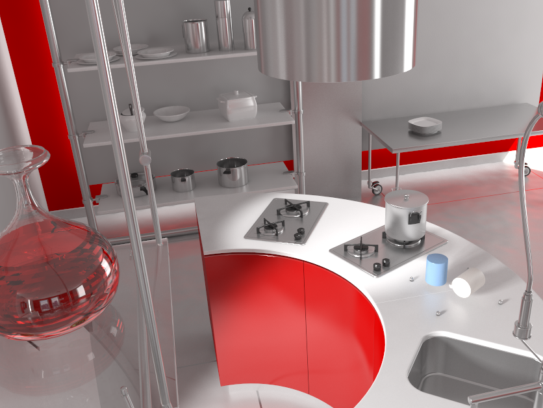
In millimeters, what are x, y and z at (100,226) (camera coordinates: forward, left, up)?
(4871, 1435, -191)

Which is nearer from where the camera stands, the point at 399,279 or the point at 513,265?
the point at 399,279

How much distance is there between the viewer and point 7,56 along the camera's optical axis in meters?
4.37

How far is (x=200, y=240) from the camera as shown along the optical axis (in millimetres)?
2976

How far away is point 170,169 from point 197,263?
0.92m

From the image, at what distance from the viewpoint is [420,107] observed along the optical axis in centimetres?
494

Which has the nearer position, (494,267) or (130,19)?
(494,267)

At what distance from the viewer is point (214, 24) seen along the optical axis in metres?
4.34

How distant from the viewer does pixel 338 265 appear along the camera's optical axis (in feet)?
7.90

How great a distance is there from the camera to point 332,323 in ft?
8.28

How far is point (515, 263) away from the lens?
3.96 m

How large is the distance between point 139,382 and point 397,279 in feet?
5.48

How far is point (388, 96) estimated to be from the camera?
4.84 meters

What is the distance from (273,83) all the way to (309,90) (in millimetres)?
291

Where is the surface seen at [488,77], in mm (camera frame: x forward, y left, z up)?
(4942, -1875, 1096)

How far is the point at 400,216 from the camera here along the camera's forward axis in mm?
2436

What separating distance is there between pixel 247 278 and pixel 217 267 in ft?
0.49

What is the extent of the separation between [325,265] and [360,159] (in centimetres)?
266

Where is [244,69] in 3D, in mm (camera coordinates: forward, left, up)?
(4520, 210, 1048)

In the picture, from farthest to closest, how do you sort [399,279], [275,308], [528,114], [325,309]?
[528,114] → [275,308] → [325,309] → [399,279]

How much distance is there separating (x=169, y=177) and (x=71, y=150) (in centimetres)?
88

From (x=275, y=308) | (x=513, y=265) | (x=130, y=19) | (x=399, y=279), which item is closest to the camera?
(x=399, y=279)

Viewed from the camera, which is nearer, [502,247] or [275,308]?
[275,308]
